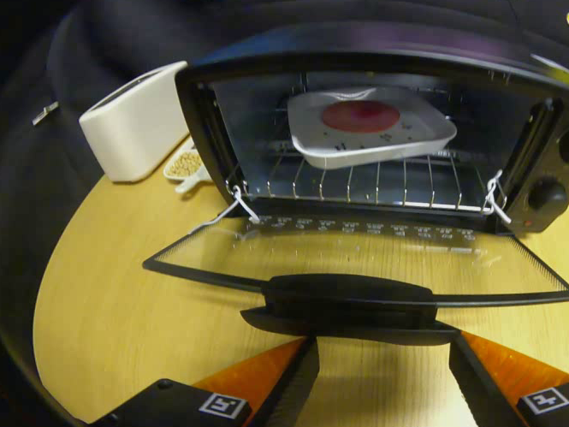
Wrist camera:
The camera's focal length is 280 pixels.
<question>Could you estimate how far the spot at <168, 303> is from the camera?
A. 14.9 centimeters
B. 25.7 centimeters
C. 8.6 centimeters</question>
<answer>B</answer>
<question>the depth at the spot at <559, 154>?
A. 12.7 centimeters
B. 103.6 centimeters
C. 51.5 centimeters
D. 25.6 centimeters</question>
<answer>A</answer>
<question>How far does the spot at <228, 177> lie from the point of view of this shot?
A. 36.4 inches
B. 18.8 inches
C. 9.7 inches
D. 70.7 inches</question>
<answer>C</answer>
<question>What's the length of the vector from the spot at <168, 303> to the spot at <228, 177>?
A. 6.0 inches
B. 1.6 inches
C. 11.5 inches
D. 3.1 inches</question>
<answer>A</answer>
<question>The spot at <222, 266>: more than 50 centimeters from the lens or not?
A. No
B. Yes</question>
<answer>A</answer>
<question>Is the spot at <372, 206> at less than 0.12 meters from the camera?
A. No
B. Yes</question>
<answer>A</answer>
